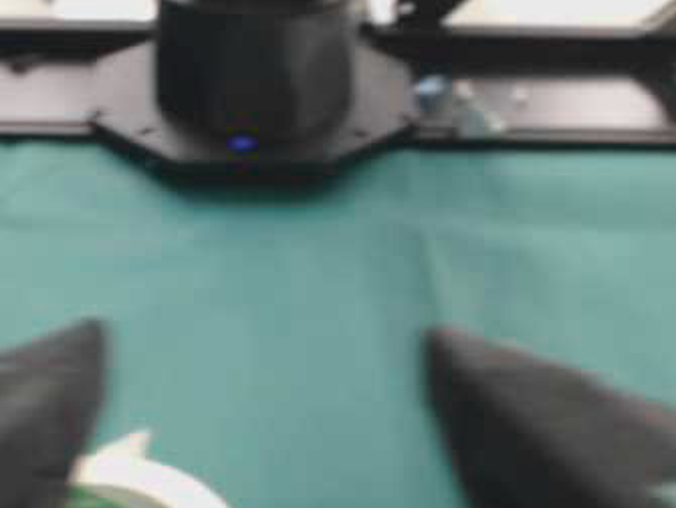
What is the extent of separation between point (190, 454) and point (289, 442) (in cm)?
4.5

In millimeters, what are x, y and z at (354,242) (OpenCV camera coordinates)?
(9, -6, 721)

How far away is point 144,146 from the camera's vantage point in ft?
2.494

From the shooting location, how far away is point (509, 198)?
0.772 m

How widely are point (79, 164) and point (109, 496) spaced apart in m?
0.355

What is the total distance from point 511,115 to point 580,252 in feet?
0.535

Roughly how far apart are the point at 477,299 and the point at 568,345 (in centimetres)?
5.6

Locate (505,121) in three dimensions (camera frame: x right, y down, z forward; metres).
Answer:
(0.108, -0.086, 0.850)

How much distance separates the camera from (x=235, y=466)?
555mm

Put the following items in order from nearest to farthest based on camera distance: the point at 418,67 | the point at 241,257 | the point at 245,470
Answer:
the point at 245,470
the point at 241,257
the point at 418,67

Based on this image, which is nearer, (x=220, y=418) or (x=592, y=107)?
(x=220, y=418)

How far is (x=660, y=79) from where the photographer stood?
3.025 ft

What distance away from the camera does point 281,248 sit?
27.98 inches

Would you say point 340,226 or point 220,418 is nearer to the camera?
point 220,418

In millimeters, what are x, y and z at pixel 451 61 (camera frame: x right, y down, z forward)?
(80, -138, 932)

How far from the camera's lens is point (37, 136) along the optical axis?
802mm

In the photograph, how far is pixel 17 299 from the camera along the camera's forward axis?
65.6cm

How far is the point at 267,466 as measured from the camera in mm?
556

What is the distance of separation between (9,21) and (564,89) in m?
0.403

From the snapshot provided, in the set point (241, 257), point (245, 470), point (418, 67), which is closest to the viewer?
point (245, 470)

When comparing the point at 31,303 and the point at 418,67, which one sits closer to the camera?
the point at 31,303

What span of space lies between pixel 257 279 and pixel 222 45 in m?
0.148

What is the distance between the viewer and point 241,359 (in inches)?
24.53
